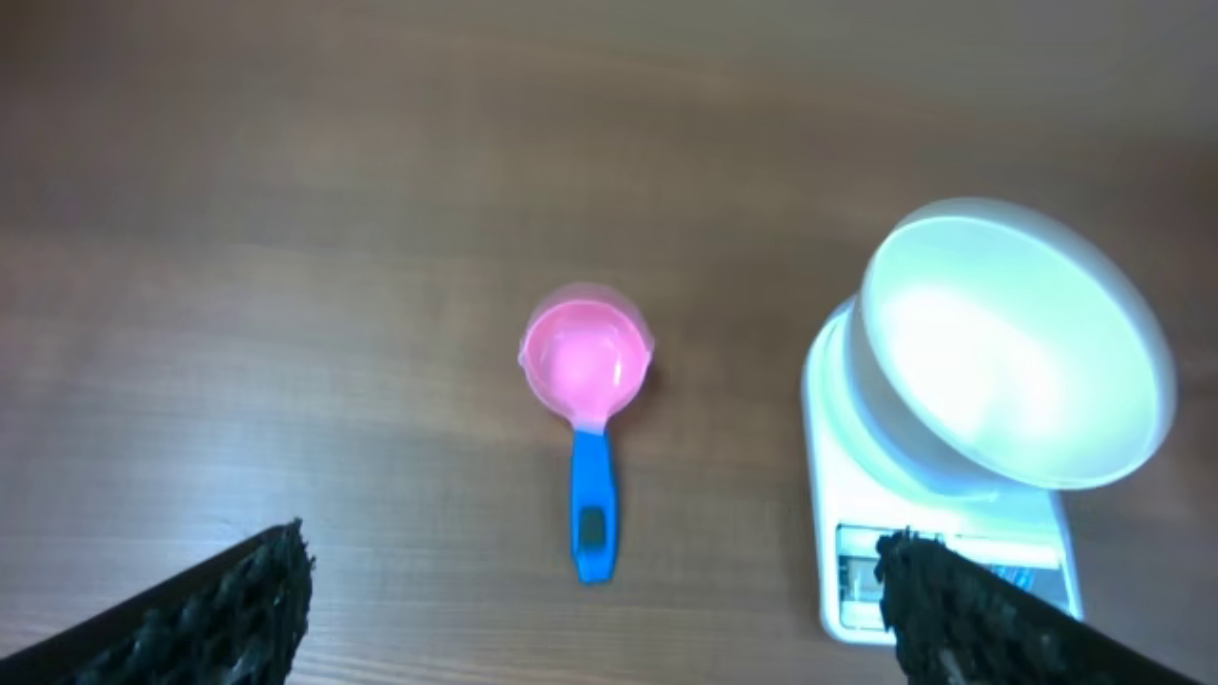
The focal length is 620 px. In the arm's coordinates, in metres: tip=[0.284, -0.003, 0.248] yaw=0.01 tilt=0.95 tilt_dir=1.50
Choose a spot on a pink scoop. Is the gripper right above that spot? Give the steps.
Pink scoop: at (585, 345)
Where the gripper would land: (552, 640)
Gap right in the image ~ 0.012 m
Gap up in the image ~ 0.172 m
Image right, in the arm's axes = (cos(yaw), sin(yaw)) = (cos(0.01), sin(0.01)) = (1.000, 0.010)
Image up, in the arm's axes = (-sin(yaw), cos(yaw)) = (-0.010, 1.000)
Move = gap right * image right + gap up * image up = 0.012 * (1.000, 0.010) + 0.172 * (-0.010, 1.000) = (0.010, 0.172) m
New position = tip + move = (0.284, -0.003) + (0.010, 0.172) = (0.294, 0.169) m
Distance to move = sqrt(0.010**2 + 0.172**2) = 0.172 m
Lined up (within 0.02 m)? 0.172 >= 0.02, so no
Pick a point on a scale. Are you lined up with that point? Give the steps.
Scale: at (986, 381)
Where the gripper would land: (552, 640)
Gap right in the image ~ 0.262 m
Gap up in the image ~ 0.146 m
Image right, in the arm's axes = (cos(yaw), sin(yaw)) = (cos(0.01), sin(0.01)) = (1.000, 0.010)
Image up, in the arm's axes = (-sin(yaw), cos(yaw)) = (-0.010, 1.000)
Move = gap right * image right + gap up * image up = 0.262 * (1.000, 0.010) + 0.146 * (-0.010, 1.000) = (0.261, 0.149) m
New position = tip + move = (0.284, -0.003) + (0.261, 0.149) = (0.545, 0.146) m
Distance to move = sqrt(0.261**2 + 0.149**2) = 0.301 m
Lined up (within 0.02 m)? 0.301 >= 0.02, so no
